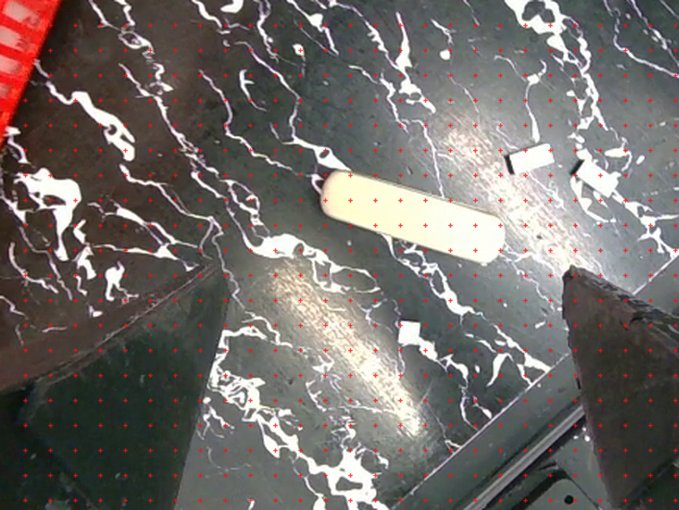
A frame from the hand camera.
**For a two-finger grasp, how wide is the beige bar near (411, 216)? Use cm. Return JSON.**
{"result_cm": 2.9}

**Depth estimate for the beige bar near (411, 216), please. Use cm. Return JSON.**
{"result_cm": 32.1}

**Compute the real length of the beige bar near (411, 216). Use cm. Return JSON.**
{"result_cm": 10.6}

